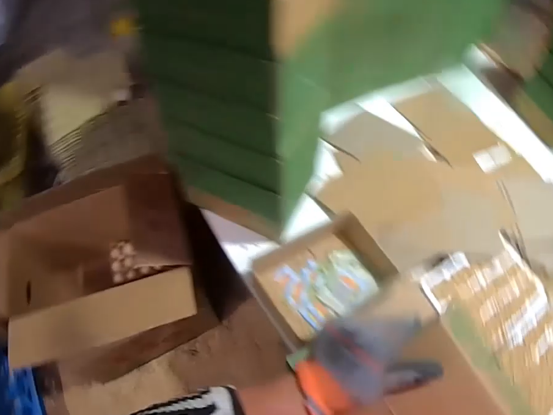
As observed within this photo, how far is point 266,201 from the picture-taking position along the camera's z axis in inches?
27.31

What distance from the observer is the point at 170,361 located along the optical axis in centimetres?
136.9

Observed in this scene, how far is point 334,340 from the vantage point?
0.326 m

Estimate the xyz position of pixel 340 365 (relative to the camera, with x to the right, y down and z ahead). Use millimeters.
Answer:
(53, 144, 319)

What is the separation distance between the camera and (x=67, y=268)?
129.0 centimetres

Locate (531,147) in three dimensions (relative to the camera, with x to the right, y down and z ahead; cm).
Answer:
(77.7, -19.5, 95.4)

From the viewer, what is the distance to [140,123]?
0.986m

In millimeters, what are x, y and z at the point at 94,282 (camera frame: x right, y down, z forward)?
(-666, 253, 1209)

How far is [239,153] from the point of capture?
0.629m

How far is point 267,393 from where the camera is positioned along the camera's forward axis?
13.07 inches

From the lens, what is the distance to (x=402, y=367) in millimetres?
305

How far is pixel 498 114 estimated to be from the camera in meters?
1.037
